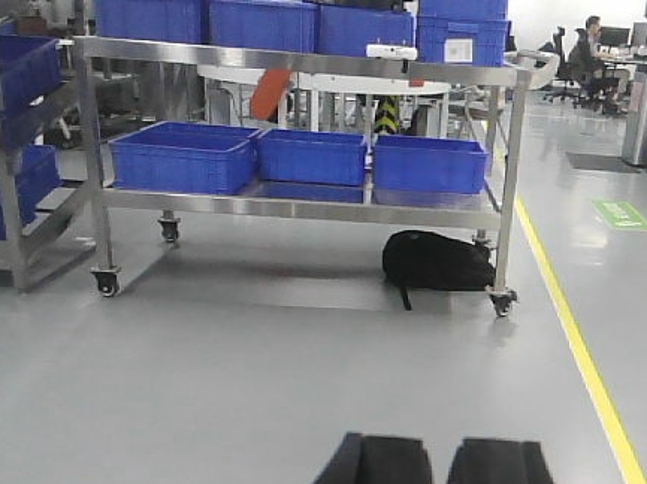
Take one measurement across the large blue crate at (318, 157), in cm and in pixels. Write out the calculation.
Actual size ≈ 38.3 cm
Endpoints: (261, 154), (365, 161)
Apparent size = √((365 − 261)² + (161 − 154)²) = 104 px
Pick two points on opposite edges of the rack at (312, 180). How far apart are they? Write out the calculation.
Actual size ≈ 139.0 cm
Endpoints: (88, 165), (514, 194)
Apparent size = √((514 − 88)² + (194 − 165)²) = 427 px
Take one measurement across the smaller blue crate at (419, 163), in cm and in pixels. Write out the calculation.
Actual size ≈ 42.7 cm
Endpoints: (373, 161), (484, 168)
Apparent size = √((484 − 373)² + (168 − 161)²) = 111 px
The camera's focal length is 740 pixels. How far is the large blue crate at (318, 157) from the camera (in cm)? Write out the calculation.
Depth = focal length × actual size / apparent size = 740 × 38.3 / 104 = 272.5 cm
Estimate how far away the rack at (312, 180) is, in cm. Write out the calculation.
Depth = focal length × actual size / apparent size = 740 × 139.0 / 427 = 240.9 cm
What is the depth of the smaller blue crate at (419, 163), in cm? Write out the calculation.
Depth = focal length × actual size / apparent size = 740 × 42.7 / 111 = 284.7 cm
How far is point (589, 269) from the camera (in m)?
3.250
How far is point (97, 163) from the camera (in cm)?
237.4
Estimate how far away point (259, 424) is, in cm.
185.5
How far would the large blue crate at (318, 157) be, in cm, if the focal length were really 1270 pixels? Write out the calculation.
Depth = focal length × actual size / apparent size = 1270 × 38.3 / 104 = 467.7 cm
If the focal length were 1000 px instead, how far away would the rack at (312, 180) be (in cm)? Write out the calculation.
Depth = focal length × actual size / apparent size = 1000 × 139.0 / 427 = 325.5 cm
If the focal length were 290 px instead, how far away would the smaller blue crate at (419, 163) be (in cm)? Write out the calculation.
Depth = focal length × actual size / apparent size = 290 × 42.7 / 111 = 111.6 cm
